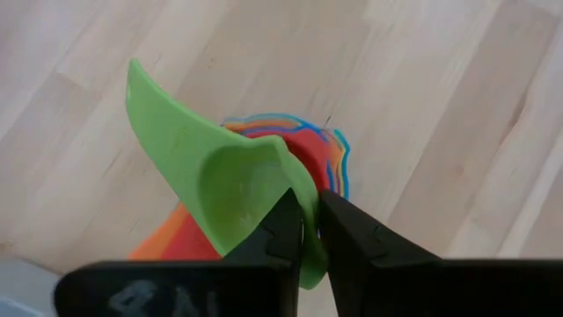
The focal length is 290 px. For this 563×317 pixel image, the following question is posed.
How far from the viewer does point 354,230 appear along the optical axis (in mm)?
73

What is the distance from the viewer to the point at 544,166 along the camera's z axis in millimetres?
216

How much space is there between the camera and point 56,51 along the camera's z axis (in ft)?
0.744

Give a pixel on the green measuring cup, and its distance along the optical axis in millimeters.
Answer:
(211, 180), 105 millimeters

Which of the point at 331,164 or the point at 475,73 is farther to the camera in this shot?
the point at 475,73

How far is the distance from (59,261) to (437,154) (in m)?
0.288

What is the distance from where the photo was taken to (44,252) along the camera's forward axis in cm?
20.3

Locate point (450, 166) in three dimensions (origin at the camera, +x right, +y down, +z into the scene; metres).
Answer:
(0.128, 0.006, 0.215)

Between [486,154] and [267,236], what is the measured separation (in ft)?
0.717

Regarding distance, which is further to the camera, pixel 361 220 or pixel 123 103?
pixel 123 103

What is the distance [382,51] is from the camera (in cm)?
22.8

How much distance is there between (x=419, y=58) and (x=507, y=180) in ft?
0.375

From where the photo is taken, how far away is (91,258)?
0.665ft

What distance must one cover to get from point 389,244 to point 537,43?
27.0 centimetres

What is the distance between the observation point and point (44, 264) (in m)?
0.202

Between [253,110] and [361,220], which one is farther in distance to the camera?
[253,110]

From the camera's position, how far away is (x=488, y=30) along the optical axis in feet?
0.758

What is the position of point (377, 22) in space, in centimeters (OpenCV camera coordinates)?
(7.8, -11.1, 23.2)
